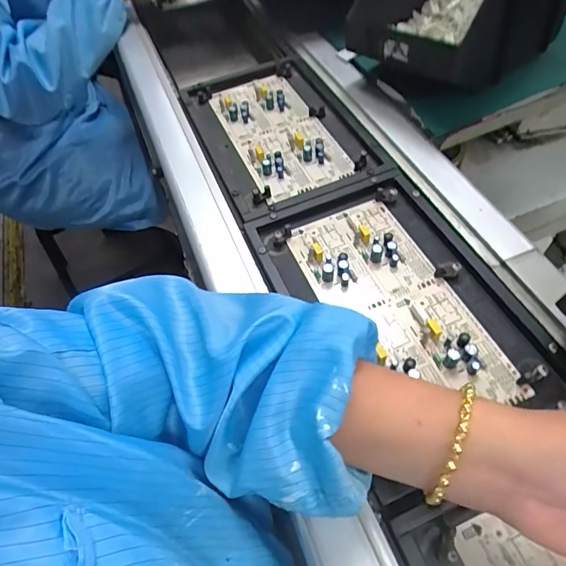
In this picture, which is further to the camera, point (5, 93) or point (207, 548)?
point (5, 93)

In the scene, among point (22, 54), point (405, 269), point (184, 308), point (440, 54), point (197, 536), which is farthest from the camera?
point (22, 54)

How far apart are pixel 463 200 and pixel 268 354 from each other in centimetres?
27.6

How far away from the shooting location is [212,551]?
0.228 m

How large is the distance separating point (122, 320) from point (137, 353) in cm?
2.1

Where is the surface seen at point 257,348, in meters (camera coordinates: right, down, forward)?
(-0.014, 0.037, 0.230)

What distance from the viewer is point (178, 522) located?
215mm

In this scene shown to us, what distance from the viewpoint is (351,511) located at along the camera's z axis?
20.1 cm

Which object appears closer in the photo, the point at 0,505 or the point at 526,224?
the point at 0,505

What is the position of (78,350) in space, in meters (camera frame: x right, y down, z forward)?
(-0.104, 0.034, 0.210)

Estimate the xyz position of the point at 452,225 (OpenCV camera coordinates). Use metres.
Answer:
(0.159, -0.054, 0.387)

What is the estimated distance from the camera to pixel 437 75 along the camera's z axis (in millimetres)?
442

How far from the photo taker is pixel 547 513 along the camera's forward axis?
0.173 metres

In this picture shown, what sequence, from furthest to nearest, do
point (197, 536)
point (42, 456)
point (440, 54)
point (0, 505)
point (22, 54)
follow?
point (22, 54) > point (440, 54) > point (197, 536) > point (42, 456) > point (0, 505)

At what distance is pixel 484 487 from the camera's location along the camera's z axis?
182mm

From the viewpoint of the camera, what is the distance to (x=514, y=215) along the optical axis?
0.541 metres

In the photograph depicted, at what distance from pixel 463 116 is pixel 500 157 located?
0.611 ft

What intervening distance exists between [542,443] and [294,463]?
11.5 cm

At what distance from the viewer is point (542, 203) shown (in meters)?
0.548

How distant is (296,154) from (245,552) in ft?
1.282

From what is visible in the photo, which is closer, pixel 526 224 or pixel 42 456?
pixel 42 456

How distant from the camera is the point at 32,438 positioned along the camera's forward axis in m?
0.161

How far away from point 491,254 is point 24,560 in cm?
37.4
